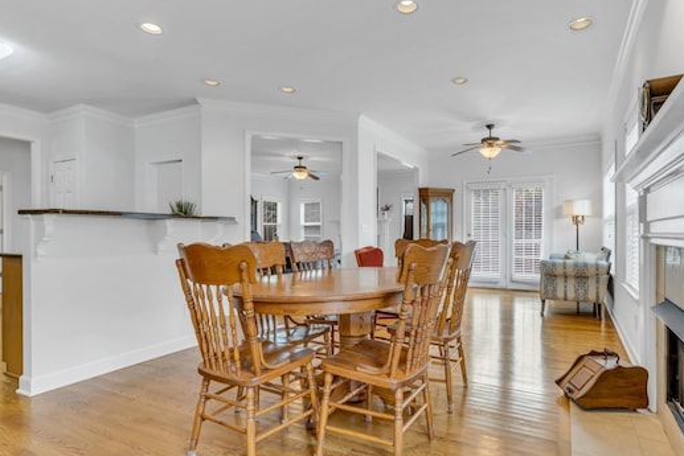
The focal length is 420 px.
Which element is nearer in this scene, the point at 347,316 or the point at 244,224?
the point at 347,316

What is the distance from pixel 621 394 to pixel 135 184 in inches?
222

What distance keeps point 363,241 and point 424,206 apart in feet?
8.63

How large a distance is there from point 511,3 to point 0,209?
9.16 meters

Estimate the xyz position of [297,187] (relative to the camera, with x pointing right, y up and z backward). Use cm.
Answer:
(-116, 108, -1131)

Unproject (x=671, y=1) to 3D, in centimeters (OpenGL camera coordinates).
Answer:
(169, 116, -205)

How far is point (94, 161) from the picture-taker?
210 inches

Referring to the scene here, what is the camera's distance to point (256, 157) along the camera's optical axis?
839cm

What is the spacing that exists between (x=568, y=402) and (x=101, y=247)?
3532mm

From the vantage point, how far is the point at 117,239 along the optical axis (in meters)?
3.54

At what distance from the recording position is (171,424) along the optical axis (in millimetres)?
2375

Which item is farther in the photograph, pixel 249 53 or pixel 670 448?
pixel 249 53

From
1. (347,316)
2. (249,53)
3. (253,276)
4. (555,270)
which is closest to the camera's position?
(253,276)

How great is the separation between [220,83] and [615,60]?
12.2 feet

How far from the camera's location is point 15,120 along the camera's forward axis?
5404 mm

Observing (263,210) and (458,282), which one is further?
(263,210)

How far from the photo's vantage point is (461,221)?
7.83 m

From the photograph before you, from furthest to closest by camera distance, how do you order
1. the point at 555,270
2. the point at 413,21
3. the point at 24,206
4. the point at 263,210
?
1. the point at 263,210
2. the point at 24,206
3. the point at 555,270
4. the point at 413,21

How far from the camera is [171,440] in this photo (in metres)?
2.19

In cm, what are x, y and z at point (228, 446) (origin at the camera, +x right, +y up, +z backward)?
(-57, -110, -211)

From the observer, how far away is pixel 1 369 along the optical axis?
348 centimetres

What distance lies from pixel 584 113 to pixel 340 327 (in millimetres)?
4766

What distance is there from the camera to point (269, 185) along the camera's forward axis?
35.5 ft
